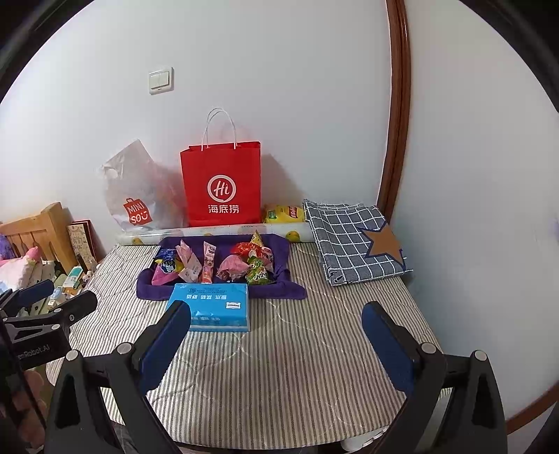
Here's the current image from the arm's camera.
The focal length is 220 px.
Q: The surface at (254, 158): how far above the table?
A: 0.248 m
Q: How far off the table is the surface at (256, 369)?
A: 0.000 m
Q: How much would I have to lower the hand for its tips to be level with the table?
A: 0.261 m
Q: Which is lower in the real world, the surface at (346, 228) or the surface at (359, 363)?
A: the surface at (359, 363)
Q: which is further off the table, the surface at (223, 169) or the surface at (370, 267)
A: the surface at (223, 169)
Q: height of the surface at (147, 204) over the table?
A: 0.138 m
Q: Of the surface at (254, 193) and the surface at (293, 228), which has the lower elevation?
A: the surface at (293, 228)
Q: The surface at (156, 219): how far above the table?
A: 0.083 m
